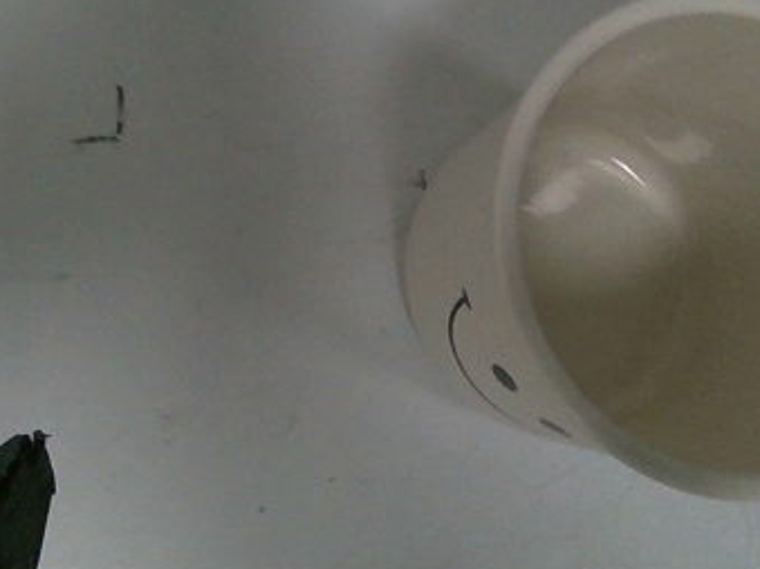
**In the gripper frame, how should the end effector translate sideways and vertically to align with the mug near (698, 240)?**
The gripper should go 9.6 centimetres right and 5.2 centimetres down.

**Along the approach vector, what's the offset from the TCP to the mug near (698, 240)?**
Roughly 13.1 centimetres.

